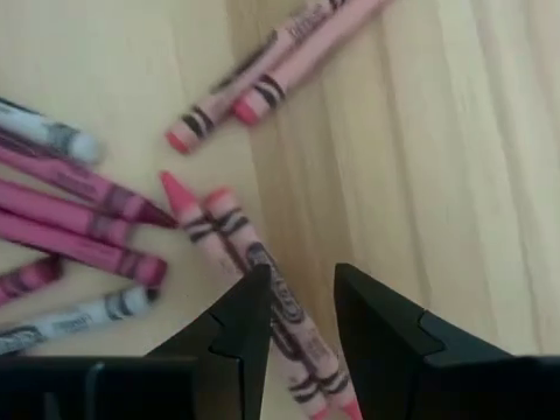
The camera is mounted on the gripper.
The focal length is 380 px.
The picture puts the surface at <306, 190> at a depth of 12.5 cm.
A string stretched from the surface at <335, 347> to the surface at <27, 72> would measure 13.1 cm.
In this image, the depth of the surface at <335, 347> is roughly 12.4 cm.
From where the picture was taken, the surface at <558, 168> is about 13.6 cm away.
The distance from the camera to the surface at <27, 72> is 11.5 cm.
From the viewpoint of this photo, the surface at <11, 296> is 10.7 cm away.
The z-distance from the camera to the surface at <23, 243> is 10.8 cm.
